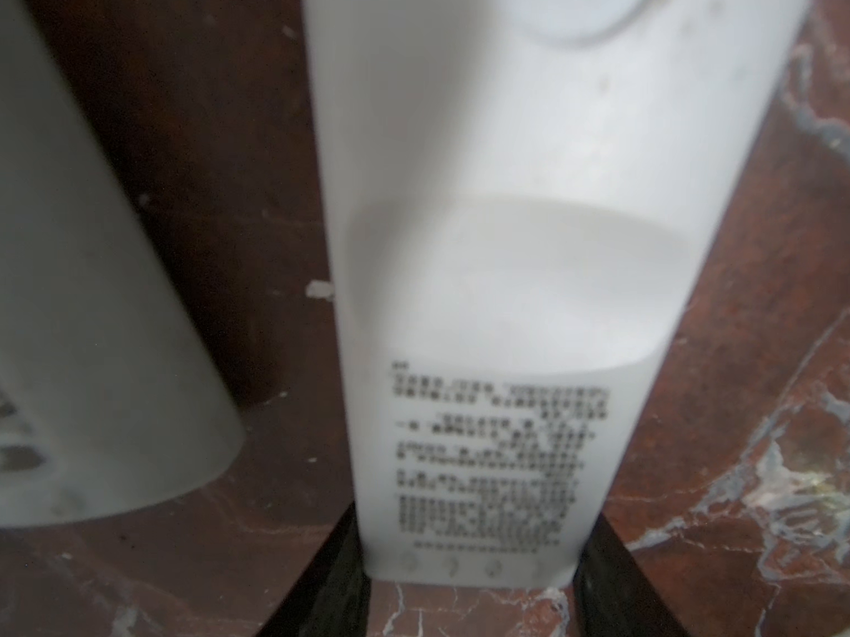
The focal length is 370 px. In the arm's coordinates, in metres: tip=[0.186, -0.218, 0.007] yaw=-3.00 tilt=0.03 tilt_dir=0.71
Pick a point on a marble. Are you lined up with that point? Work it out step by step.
Marble: at (815, 472)
Where the gripper would land: (471, 510)
Error right in the picture ≈ 0.081 m
Error up in the picture ≈ 0.015 m
Picture right, in the arm's axes = (cos(yaw), sin(yaw)) = (cos(-3.00), sin(-3.00)) = (-0.990, -0.141)
Picture up, in the arm's axes = (-sin(yaw), cos(yaw)) = (0.141, -0.990)
Move = error right × picture right + error up × picture up = 0.081 × (-0.990, -0.141) + 0.015 × (0.141, -0.990) = (-0.078, -0.026) m
Target = tip + move = (0.186, -0.218) + (-0.078, -0.026) = (0.108, -0.244) m
Distance to move = √((-0.078)² + (-0.026)²) = 0.082 m
Lined up (within 0.02 m)? 0.082 ≥ 0.02, so no
